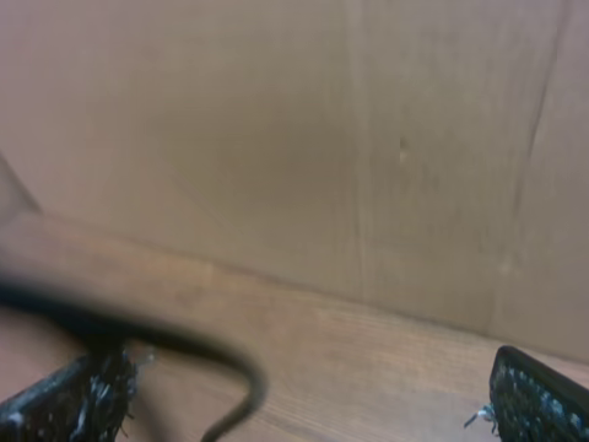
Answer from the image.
- For this image, determine the depth of the surface at (400,394). (Unit: m) A rough figure will do.
- 0.41 m
- In this picture, how far from the camera is the surface at (421,124)? (Unit: m) A rough figure will do.
- 0.32 m
- Calculate the distance from the surface at (347,235) to the surface at (144,93). (Unit: m) A rough figure will do.
- 0.28 m
- distance from the surface at (333,260) to the surface at (400,394)? (Unit: m) A rough figure will do.
- 0.17 m
- Identify whichever of the surface at (479,166) and the surface at (496,333) lies farther from the camera.
- the surface at (496,333)
- What's the camera's distance to the surface at (333,260)? (Unit: m) A rough figure will do.
- 0.48 m
- Tell me the distance from the viewpoint to the surface at (144,93). (Unit: m) A rough figure will do.
- 0.45 m
